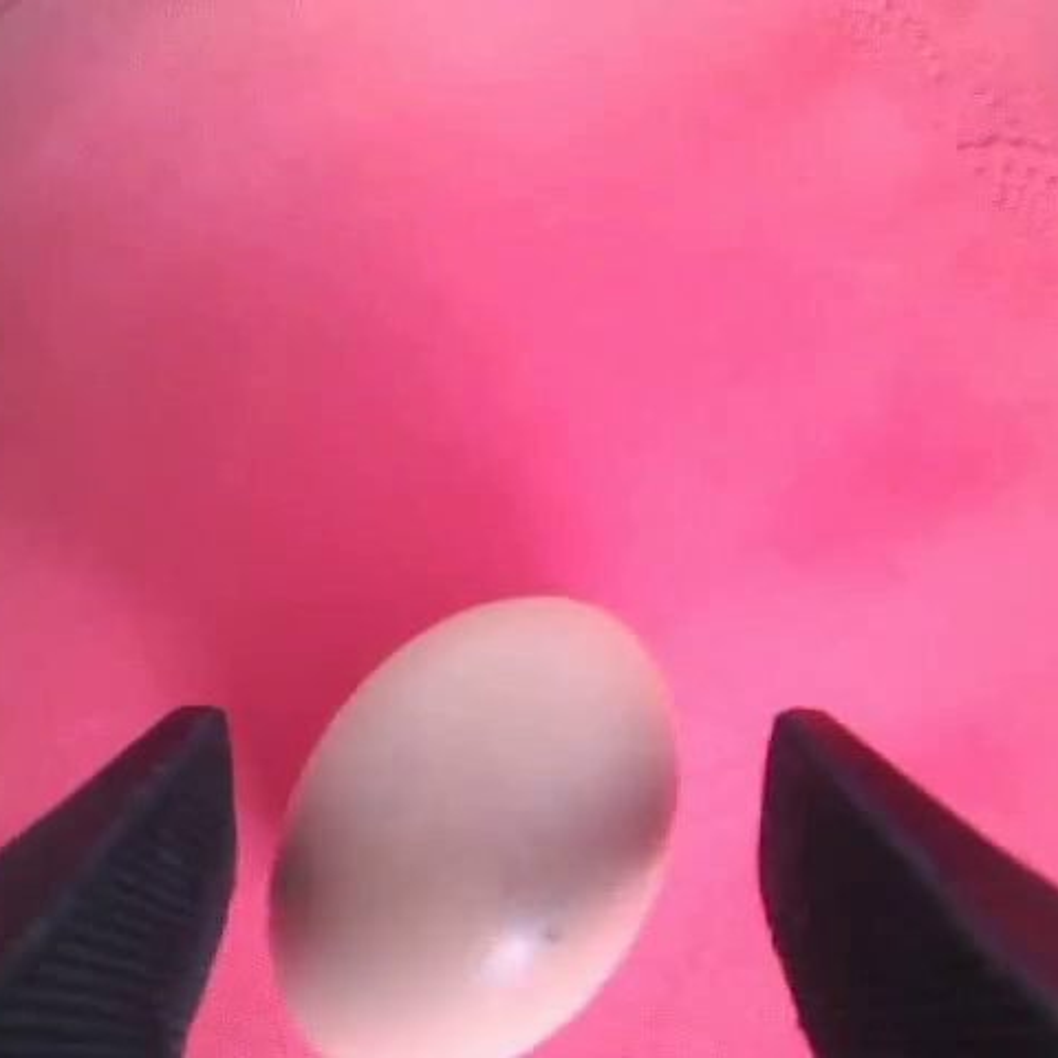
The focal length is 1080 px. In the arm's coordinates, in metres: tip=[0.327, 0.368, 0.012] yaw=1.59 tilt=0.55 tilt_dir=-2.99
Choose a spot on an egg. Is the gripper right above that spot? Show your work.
Egg: pixel (477, 829)
Where the gripper would land: (508, 789)
Error right in the picture ≈ -0.002 m
Error up in the picture ≈ -0.003 m
Picture right, in the arm's axes = (cos(yaw), sin(yaw)) = (cos(1.59), sin(1.59)) = (-0.019, 1.000)
Picture up, in the arm's axes = (-sin(yaw), cos(yaw)) = (-1.000, -0.019)
Move = error right · picture right + error up · picture up = -0.002 · (-0.019, 1.000) + (-0.003) · (-1.000, -0.019) = (0.003, -0.002) m
Goal = tip + move = (0.327, 0.368) + (0.003, -0.002) = (0.330, 0.366) m
Length of the move = √(0.003² + (-0.002)²) = 0.004 m
Lined up (within 0.02 m)? 0.004 < 0.02, so yes
